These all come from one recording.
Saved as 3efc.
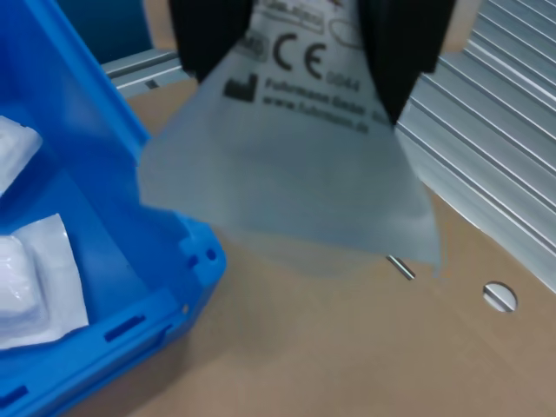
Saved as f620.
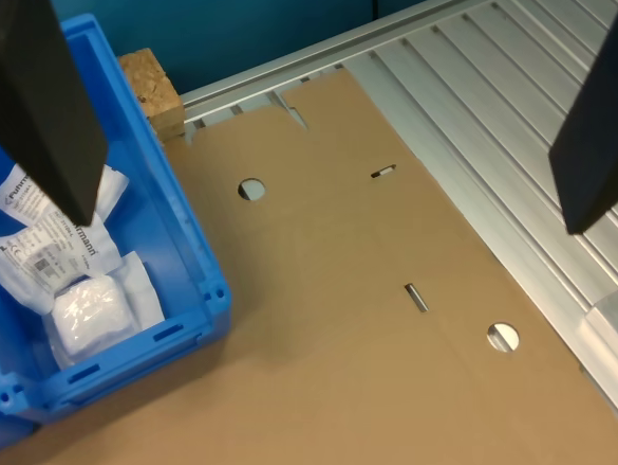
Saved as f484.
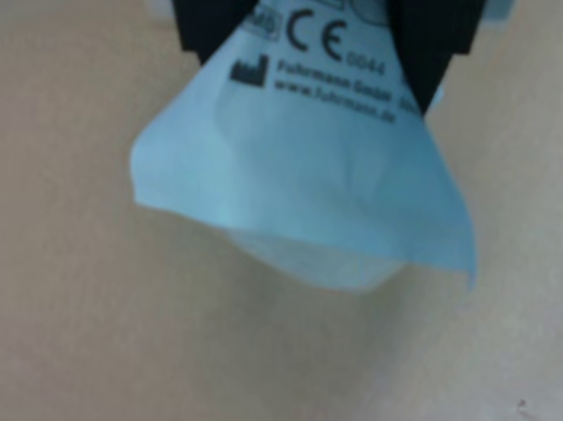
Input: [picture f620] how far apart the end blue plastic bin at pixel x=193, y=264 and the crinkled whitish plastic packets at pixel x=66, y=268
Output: 10.2 cm
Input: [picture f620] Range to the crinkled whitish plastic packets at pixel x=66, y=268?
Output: 48.3 cm
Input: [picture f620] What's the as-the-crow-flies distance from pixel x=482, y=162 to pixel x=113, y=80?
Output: 33.5 cm
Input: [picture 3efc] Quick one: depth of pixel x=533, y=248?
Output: 41.9 cm
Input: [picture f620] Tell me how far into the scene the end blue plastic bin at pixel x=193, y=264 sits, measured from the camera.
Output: 45.4 cm
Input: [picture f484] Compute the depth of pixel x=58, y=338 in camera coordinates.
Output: 17.9 cm
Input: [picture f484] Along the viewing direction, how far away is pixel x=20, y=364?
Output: 17.5 cm
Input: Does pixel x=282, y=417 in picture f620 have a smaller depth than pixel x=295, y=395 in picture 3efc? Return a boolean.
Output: false
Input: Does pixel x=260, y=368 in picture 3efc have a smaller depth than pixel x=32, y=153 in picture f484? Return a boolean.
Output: false
